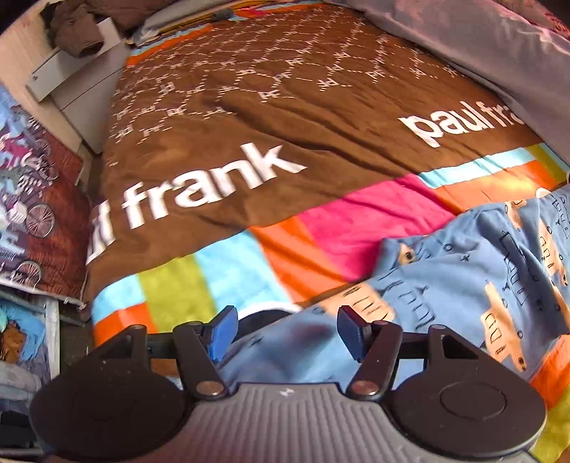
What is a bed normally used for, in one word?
Sleeping
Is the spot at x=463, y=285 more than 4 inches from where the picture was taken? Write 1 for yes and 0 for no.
1
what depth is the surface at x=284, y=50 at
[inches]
Close to 18.2 inches.
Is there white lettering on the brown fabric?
Yes, there is.
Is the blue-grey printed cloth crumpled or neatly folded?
It is lying crumpled.
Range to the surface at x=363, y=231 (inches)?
Roughly 10.0 inches.
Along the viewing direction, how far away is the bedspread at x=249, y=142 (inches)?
It's roughly 12.7 inches from the lens.
